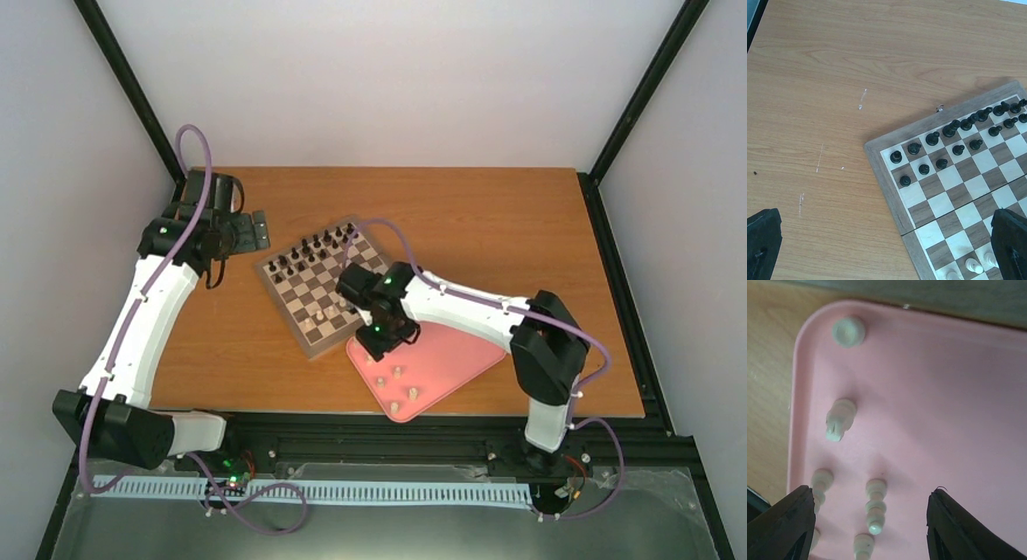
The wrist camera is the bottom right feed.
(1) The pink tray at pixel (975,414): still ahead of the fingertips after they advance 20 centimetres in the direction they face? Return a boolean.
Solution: False
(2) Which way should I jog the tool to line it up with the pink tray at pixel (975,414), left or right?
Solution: Right, as far as I can tell.
